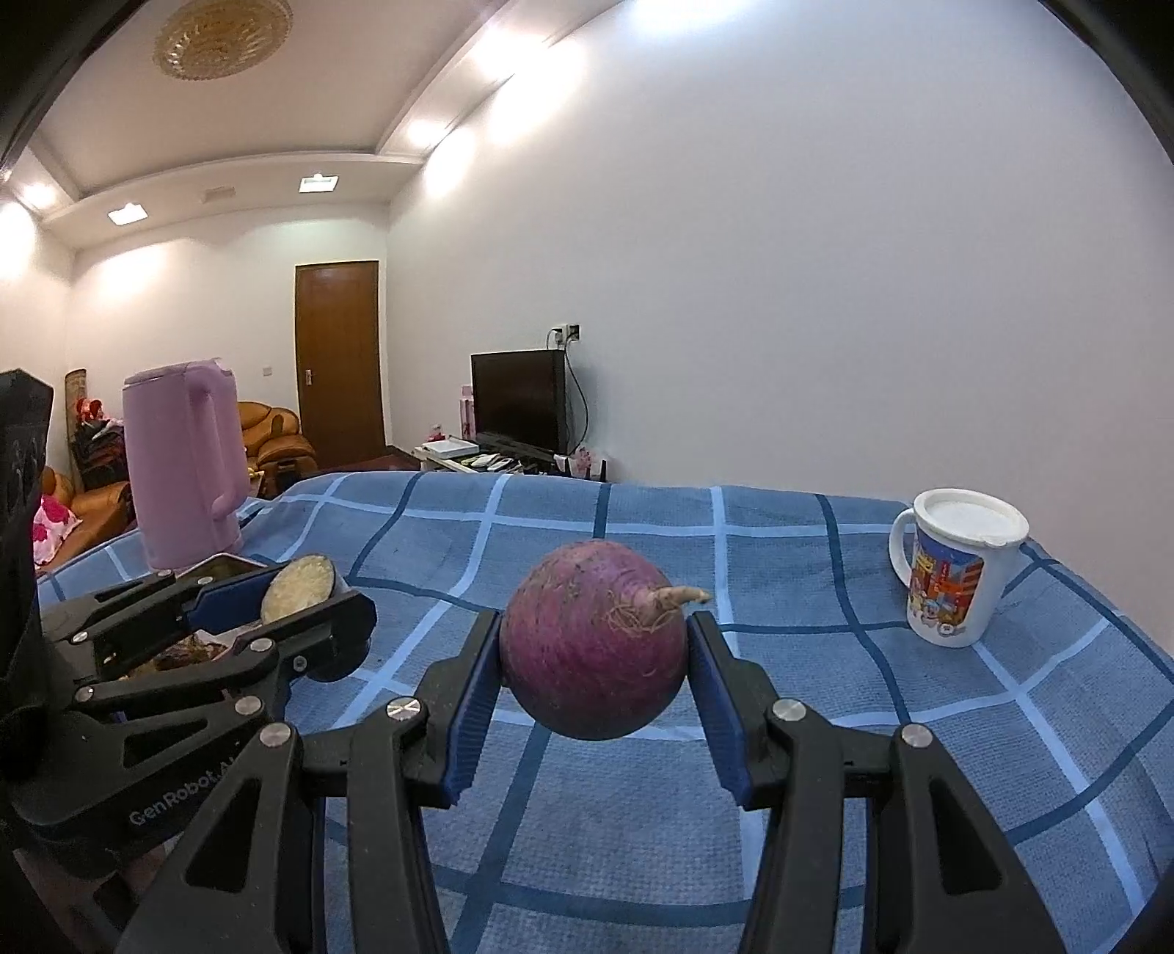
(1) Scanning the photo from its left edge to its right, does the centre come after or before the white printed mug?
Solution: before
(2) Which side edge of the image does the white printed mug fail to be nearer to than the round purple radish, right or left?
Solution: left
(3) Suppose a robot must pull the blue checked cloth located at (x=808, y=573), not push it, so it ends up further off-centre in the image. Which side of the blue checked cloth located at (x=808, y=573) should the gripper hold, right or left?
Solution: right
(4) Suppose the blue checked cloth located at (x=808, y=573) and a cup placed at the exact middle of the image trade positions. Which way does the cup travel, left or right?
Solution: right
